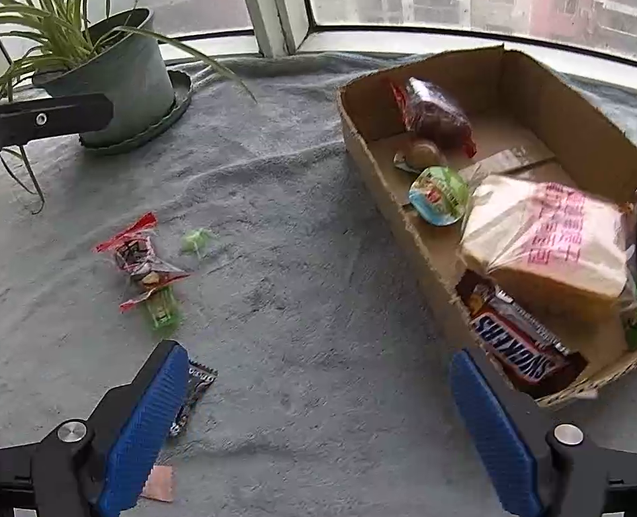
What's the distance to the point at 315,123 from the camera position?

Its depth is about 14.3 inches.

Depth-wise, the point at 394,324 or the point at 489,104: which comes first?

Pretty sure it's the point at 394,324.

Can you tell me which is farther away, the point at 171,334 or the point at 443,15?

the point at 443,15

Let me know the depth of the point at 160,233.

Roughly 12.6 inches.

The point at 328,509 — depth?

7.3 inches from the camera.

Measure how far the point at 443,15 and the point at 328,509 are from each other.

I get 17.9 inches.

